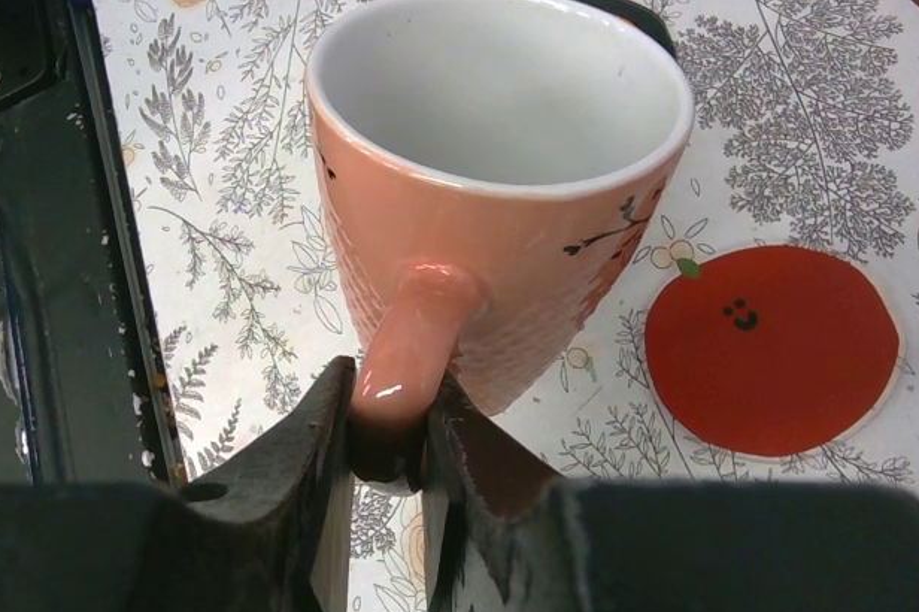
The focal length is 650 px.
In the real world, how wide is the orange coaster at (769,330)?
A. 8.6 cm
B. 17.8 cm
A
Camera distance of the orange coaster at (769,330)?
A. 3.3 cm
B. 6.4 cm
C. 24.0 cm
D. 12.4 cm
C
